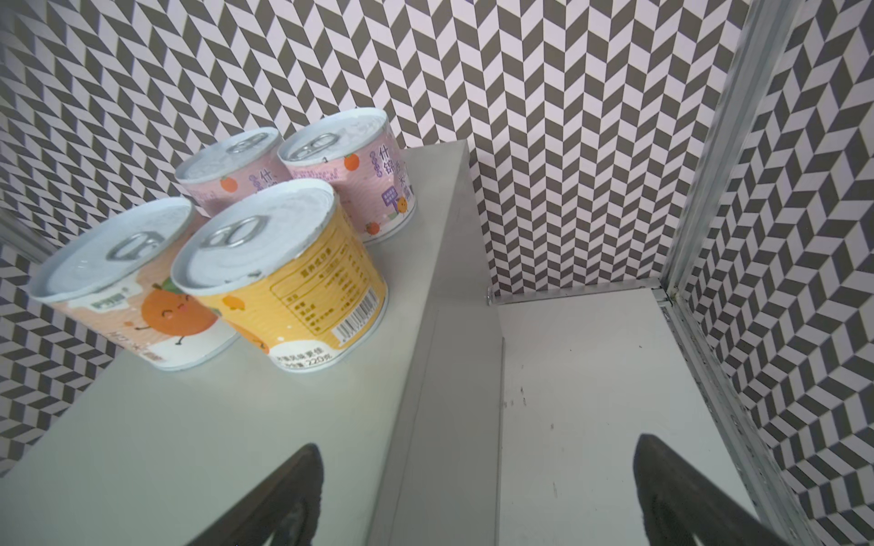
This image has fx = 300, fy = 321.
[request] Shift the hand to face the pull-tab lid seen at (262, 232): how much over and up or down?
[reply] 93mm left and 46mm up, roughly.
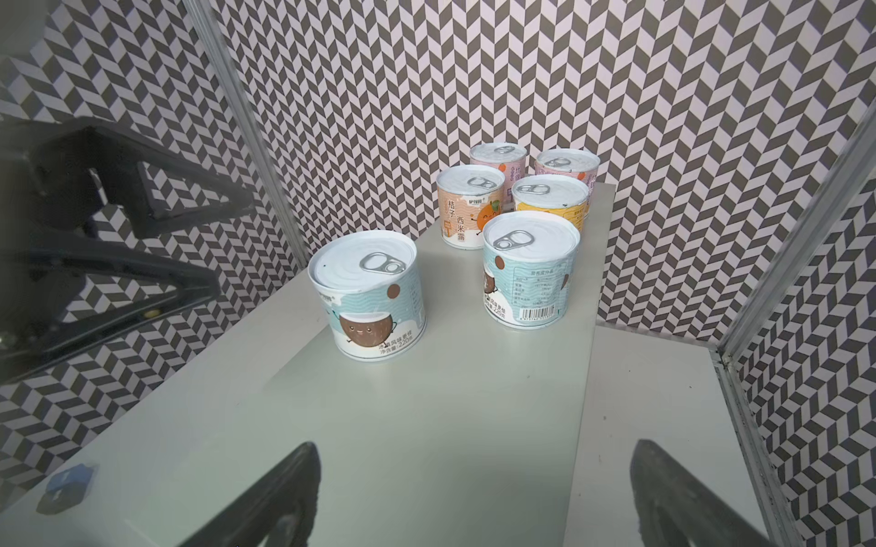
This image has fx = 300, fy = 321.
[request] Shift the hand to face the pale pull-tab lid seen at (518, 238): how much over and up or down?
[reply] 41mm right and 15mm up, roughly.
